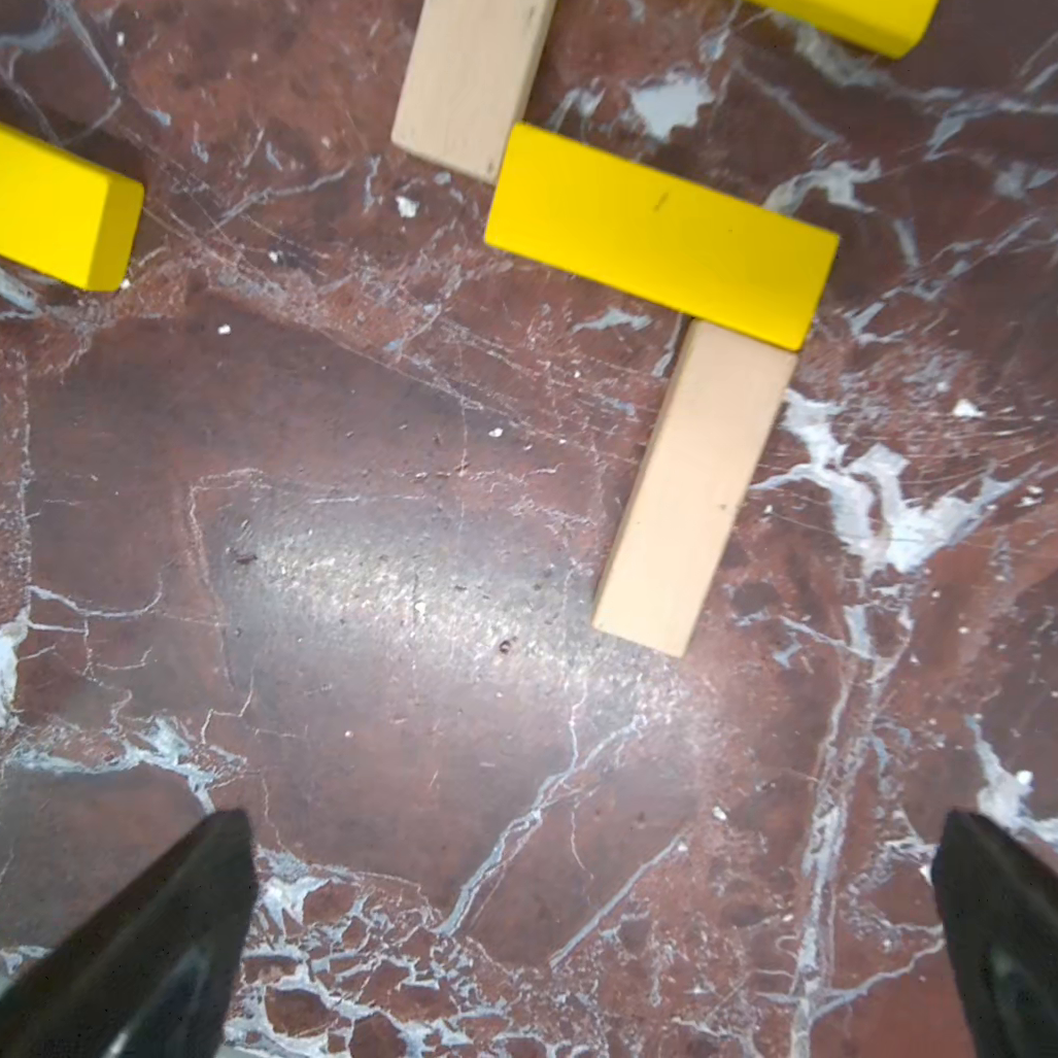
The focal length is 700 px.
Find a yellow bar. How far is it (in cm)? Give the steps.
Location: (595, 214)
Endpoints: (498, 181), (820, 294)
Apparent size = sqrt((820 - 498)^2 + (294 - 181)^2) = 341 px
Actual size ≈ 8.9 cm
Distance from the camera = focal length * actual size / apparent size = 700 * 8.9 / 341 = 18.3 cm
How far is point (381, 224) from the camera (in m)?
0.199
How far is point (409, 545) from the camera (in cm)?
21.7
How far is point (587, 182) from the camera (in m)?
0.181
